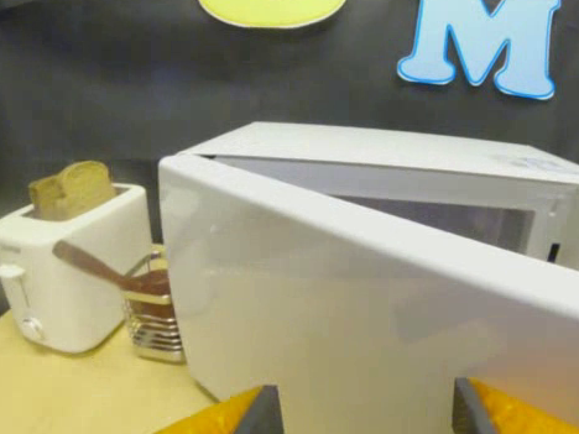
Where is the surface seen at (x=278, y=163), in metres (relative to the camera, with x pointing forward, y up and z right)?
(0.316, 0.048, -0.009)

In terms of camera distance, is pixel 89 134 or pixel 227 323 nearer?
pixel 227 323

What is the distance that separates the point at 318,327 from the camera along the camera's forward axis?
7.76 inches

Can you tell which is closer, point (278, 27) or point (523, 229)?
point (523, 229)

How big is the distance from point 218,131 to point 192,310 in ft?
1.665

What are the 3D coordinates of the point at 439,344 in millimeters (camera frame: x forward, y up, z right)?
(143, -59, 59)

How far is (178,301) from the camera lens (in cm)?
33.6

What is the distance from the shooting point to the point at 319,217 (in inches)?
7.13

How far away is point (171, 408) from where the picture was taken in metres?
0.348

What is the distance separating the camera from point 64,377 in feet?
1.195

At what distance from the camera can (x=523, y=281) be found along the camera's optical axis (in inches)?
4.63

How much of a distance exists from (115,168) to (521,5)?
954 millimetres

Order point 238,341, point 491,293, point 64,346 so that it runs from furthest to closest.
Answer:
1. point 64,346
2. point 238,341
3. point 491,293

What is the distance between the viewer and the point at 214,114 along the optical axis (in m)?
0.731

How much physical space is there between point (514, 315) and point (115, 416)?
0.381 meters

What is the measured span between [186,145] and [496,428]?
0.738 meters

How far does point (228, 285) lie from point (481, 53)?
29.64 inches

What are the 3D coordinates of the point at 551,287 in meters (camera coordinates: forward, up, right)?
(0.111, -0.028, 0.088)

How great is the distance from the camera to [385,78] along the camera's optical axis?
719 millimetres

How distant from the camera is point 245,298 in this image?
244mm

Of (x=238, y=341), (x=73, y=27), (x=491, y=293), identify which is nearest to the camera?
(x=491, y=293)

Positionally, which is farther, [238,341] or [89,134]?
[89,134]

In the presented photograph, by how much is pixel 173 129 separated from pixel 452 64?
57.5 centimetres
